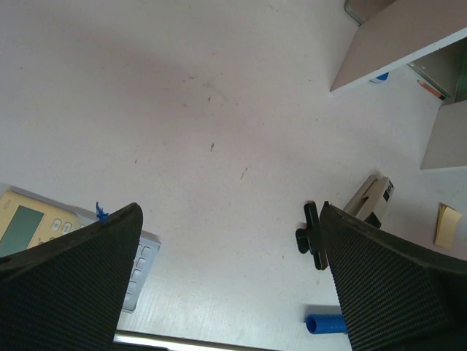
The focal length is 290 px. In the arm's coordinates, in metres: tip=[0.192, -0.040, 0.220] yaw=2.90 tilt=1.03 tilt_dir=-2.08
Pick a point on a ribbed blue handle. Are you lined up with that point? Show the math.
Ribbed blue handle: pixel (318, 323)
Where the gripper would land if lowered vertically: (158, 205)
Offset right in the picture ~ 0.213 m
Offset up in the picture ~ -0.161 m
Picture right, in the arm's axes = (cos(yaw), sin(yaw)) = (cos(2.90), sin(2.90)) = (-0.971, 0.239)
Picture up, in the arm's axes = (-sin(yaw), cos(yaw)) = (-0.239, -0.971)
Move = offset right * picture right + offset up * picture up = 0.213 * (-0.971, 0.239) + (-0.161) * (-0.239, -0.971) = (-0.168, 0.207) m
New position = tip + move = (0.192, -0.040) + (-0.168, 0.207) = (0.024, 0.167) m
Distance to move = sqrt((-0.168)**2 + 0.207**2) = 0.267 m
Lined up (within 0.02 m)? 0.267 >= 0.02, so no
